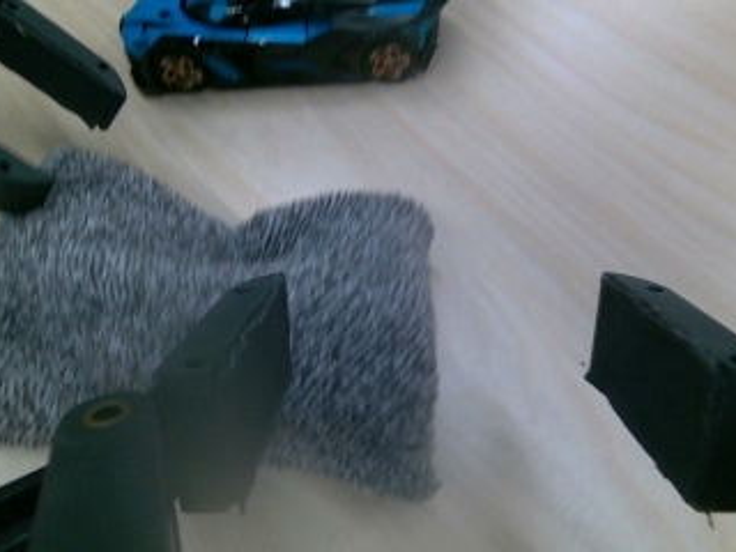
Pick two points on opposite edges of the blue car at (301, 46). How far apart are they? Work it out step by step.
True span ≈ 13.1 cm
Endpoints: (125, 46), (435, 46)
Apparent span = 435 − 125 = 310 px
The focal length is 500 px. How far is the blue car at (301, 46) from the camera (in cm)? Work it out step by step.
Depth = focal length × true span / apparent span = 500 × 13.1 / 310 = 21.1 cm
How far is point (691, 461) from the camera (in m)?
0.073
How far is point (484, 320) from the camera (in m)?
0.165
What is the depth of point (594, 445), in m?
0.146
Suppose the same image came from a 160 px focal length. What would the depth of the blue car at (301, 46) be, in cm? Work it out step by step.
Depth = focal length × true span / apparent span = 160 × 13.1 / 310 = 6.8 cm
